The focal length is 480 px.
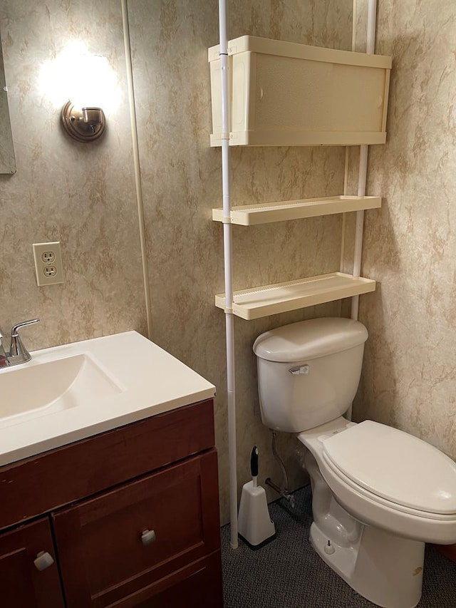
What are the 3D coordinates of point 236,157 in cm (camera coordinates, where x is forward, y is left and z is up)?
(154, -3, 47)

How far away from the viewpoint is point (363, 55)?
4.95 feet

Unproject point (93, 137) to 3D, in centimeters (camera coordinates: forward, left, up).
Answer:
(129, 36, 45)

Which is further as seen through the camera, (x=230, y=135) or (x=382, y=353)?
(x=382, y=353)

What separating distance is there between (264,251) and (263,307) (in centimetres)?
27

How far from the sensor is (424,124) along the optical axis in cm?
155

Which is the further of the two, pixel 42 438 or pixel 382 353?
pixel 382 353

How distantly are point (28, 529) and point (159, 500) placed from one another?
29 cm

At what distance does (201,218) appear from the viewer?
60.4 inches

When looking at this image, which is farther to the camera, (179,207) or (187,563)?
(179,207)

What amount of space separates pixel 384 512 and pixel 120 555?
72cm

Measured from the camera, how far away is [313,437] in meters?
1.70

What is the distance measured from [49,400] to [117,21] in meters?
1.02

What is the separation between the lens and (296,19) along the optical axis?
5.08 feet

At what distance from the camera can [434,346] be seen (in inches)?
64.9

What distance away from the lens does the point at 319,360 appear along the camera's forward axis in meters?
1.65

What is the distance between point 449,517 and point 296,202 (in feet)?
3.51

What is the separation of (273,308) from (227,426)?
19.7 inches

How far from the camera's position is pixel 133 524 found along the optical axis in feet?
3.60

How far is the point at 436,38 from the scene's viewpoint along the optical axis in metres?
1.46

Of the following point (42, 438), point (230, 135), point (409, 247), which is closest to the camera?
point (42, 438)

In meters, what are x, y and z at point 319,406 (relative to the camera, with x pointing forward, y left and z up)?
(1.71, -0.33, -0.37)

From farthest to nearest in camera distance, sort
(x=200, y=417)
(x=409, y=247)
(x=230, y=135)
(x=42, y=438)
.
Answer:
(x=409, y=247) > (x=230, y=135) > (x=200, y=417) > (x=42, y=438)
